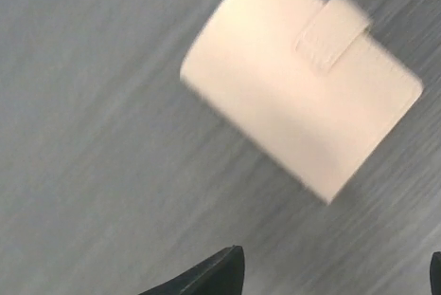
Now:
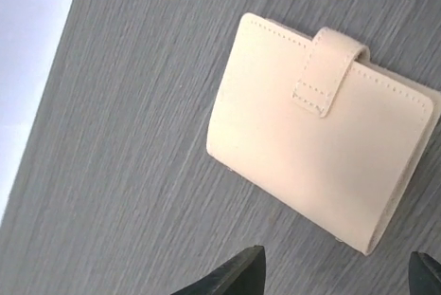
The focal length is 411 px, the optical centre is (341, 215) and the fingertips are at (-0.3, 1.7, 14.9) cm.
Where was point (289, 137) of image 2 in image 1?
[280, 84]
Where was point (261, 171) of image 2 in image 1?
[242, 109]
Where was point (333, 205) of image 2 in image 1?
[309, 158]
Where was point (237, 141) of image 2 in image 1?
[221, 72]
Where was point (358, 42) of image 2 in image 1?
[365, 16]
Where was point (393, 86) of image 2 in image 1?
[390, 67]
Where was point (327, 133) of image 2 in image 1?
[321, 90]
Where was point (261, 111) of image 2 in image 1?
[257, 51]
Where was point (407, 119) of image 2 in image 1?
[394, 99]
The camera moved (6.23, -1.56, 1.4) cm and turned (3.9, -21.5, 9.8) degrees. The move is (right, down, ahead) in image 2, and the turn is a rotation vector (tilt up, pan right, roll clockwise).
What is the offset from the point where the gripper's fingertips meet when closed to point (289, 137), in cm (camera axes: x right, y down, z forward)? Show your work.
In image 1: (280, 84)
Lens distortion: small
Without the rotation = (280, 84) rotated by (-3.9, 21.5, -9.8) degrees = (416, 113)
Shift in x = 416 - 289 = 127 px
Pixels from centre = 416 - 341 = 75 px
Depth = (focal length × move right - pixels from centre × move ahead) / shift = (411 × 6.23 - 75 × 1.4) / 127 = (2560.53 - 105) / 127 = 2455.53 / 127 = 19.3 cm
Right of the camera = (x - centre x) × depth / focal length = (289 - 341) × 19.3 / 411 = -2.4 cm
Down from the camera = (y - centre y) × depth / focal length = (137 - 215) × 19.3 / 411 = -3.7 cm
From the fingertips = (right, down, depth) - fingertips = (-2.4, -3.7, 19.3) - (-0.3, 1.7, 14.9) = (-2.1, -5.4, 4.4) cm
Between the fingers? no
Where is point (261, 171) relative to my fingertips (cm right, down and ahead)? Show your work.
In image 1: (242, 109)
Lens distortion: small
Without the rotation = (242, 109) rotated by (-3.9, 21.5, -9.8) degrees = (384, 145)
Shift in x = 384 - 261 = 123 px
Pixels from centre = 384 - 341 = 43 px
Depth = (focal length × move right - pixels from centre × move ahead) / shift = (411 × 6.23 - 43 × 1.4) / 123 = (2560.53 - 60.2) / 123 = 2500.33 / 123 = 20.3 cm
Right of the camera = (x - centre x) × depth / focal length = (261 - 341) × 20.3 / 411 = -4.0 cm
Down from the camera = (y - centre y) × depth / focal length = (171 - 215) × 20.3 / 411 = -2.2 cm
From the fingertips = (right, down, depth) - fingertips = (-4.0, -2.2, 20.3) - (-0.3, 1.7, 14.9) = (-3.7, -3.9, 5.4) cm
Between the fingers? no
